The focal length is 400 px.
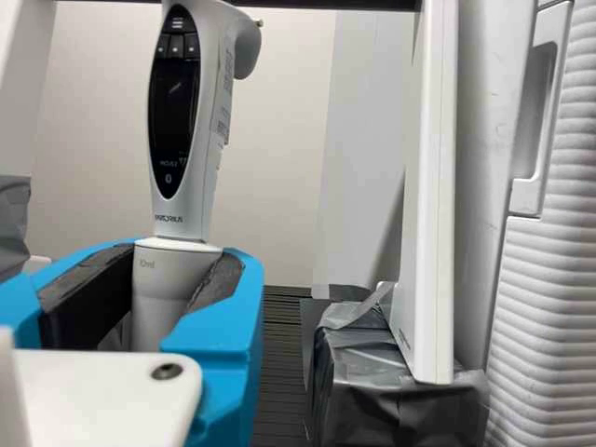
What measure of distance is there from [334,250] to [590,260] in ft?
1.003

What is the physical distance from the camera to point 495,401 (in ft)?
0.792

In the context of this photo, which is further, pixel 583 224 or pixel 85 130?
pixel 85 130

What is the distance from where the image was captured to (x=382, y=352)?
24.6 centimetres

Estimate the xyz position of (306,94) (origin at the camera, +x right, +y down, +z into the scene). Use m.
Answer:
(0.021, -0.297, 0.928)

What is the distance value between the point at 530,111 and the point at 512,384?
15.1 cm

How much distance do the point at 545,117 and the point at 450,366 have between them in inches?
5.45

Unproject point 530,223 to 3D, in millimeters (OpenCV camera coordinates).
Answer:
(124, 0, 219)

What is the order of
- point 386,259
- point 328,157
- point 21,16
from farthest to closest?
1. point 328,157
2. point 386,259
3. point 21,16

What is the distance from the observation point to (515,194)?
228 millimetres

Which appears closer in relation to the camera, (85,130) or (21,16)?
(21,16)

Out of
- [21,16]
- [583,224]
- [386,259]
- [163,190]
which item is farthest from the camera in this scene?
[386,259]

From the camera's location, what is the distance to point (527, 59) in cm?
22.5

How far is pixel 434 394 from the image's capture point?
0.221 metres

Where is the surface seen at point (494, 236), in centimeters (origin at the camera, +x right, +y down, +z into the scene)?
(11.6, 0.7, 24.1)

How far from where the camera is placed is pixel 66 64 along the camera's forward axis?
36.45 inches

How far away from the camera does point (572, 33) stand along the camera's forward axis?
0.200 m

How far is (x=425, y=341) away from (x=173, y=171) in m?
0.160

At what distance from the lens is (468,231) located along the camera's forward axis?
0.262 m

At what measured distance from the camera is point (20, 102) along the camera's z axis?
0.261m

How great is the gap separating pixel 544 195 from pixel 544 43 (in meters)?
0.080

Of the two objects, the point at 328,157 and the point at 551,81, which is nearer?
the point at 551,81

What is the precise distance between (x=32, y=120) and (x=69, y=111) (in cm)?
76.9
